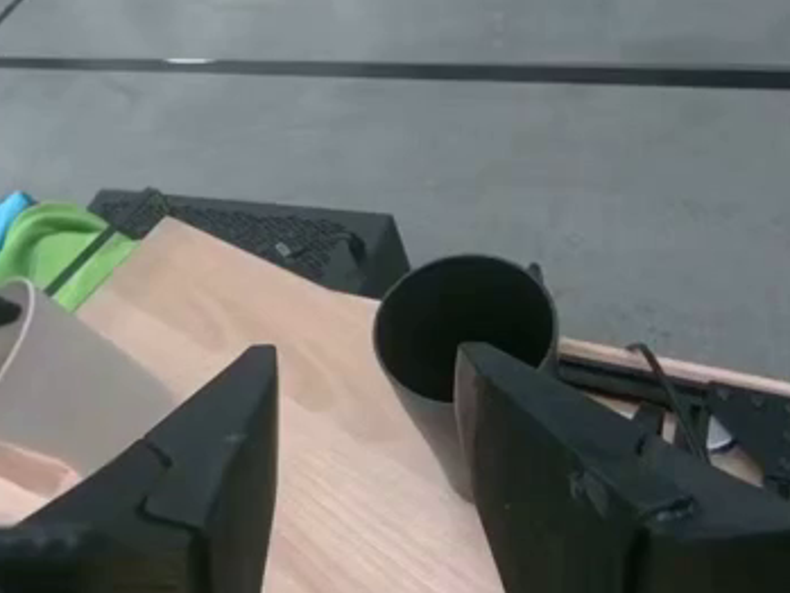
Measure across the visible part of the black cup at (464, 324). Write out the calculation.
Real span ≈ 7.8 cm
Endpoints: (375, 351), (551, 298)
Span in pixels = √((551 − 375)² + (351 − 298)²) = 184 px
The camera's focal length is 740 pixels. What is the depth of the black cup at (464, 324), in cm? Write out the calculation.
Depth = focal length × real span ÷ span in pixels = 740 × 7.8 ÷ 184 = 31.4 cm
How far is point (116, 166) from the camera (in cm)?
251.8
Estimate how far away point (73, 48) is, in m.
3.210
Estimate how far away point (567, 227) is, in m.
1.721
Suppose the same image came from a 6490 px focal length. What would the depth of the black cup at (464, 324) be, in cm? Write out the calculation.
Depth = focal length × real span ÷ span in pixels = 6490 × 7.8 ÷ 184 = 275.1 cm
